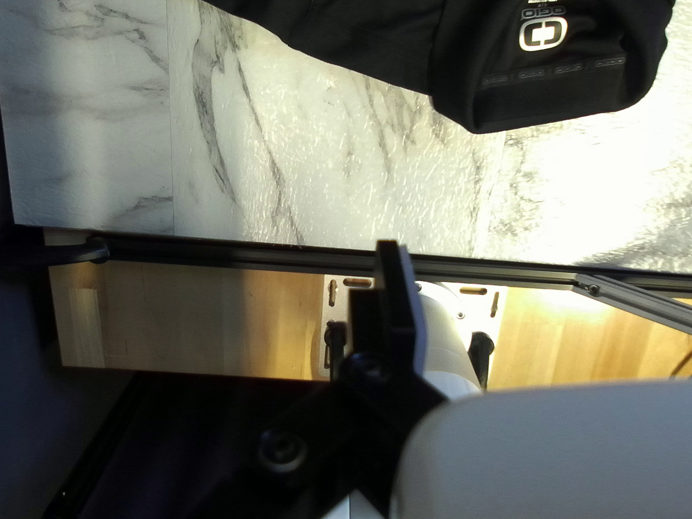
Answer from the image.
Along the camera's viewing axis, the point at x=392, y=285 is 12cm out.
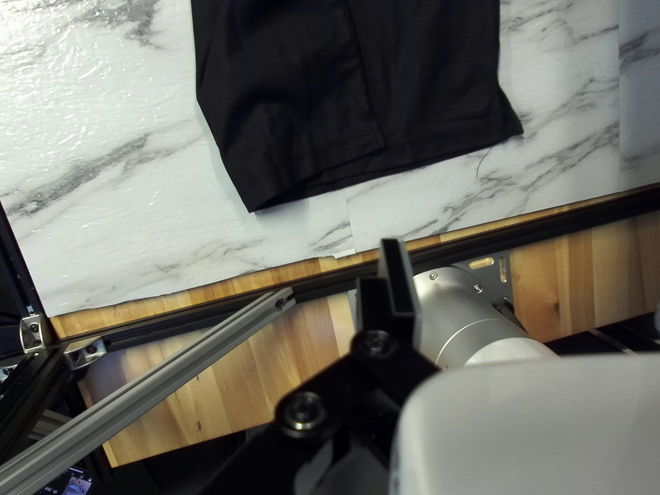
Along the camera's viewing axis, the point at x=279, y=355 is 53cm out.
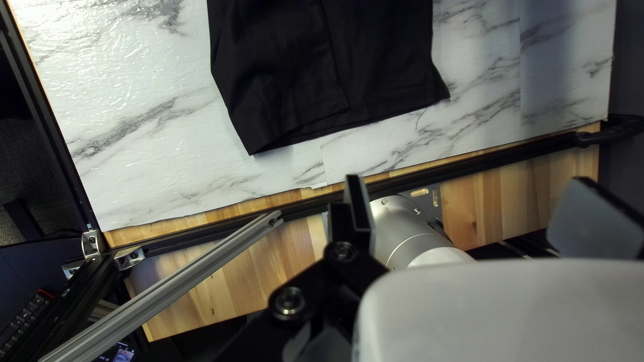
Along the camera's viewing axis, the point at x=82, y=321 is 35cm out.
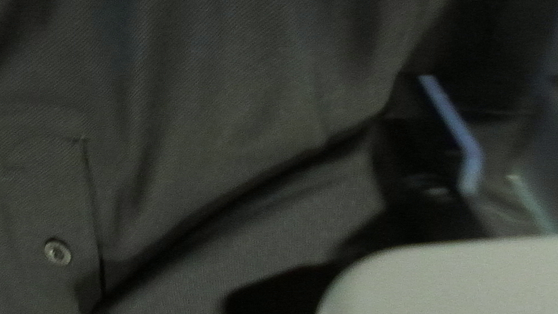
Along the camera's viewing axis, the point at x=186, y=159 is 20cm out.
